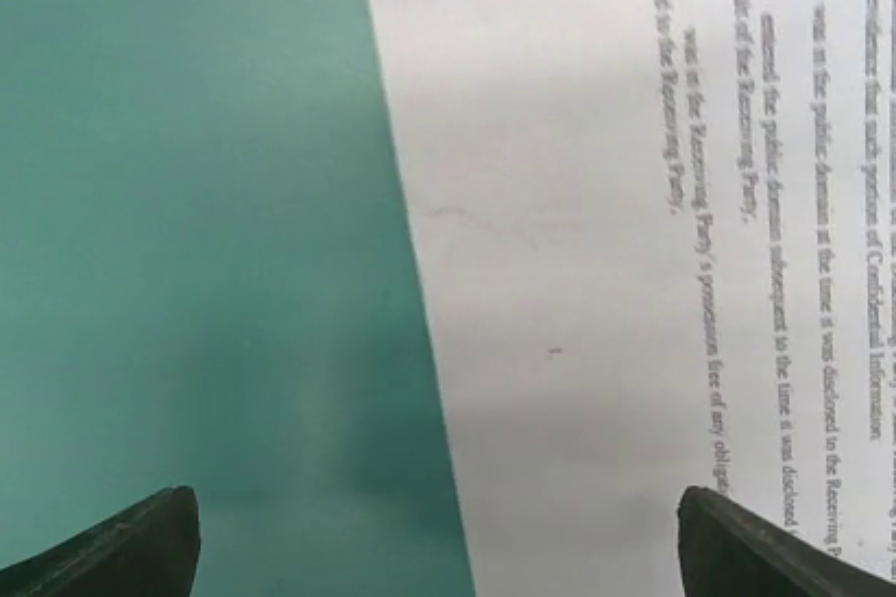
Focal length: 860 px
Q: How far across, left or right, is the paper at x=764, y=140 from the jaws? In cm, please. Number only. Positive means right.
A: 5.9
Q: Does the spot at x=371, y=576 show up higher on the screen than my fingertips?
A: no
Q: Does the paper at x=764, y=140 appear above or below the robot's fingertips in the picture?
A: above
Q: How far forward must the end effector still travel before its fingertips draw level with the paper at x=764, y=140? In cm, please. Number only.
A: 5.4
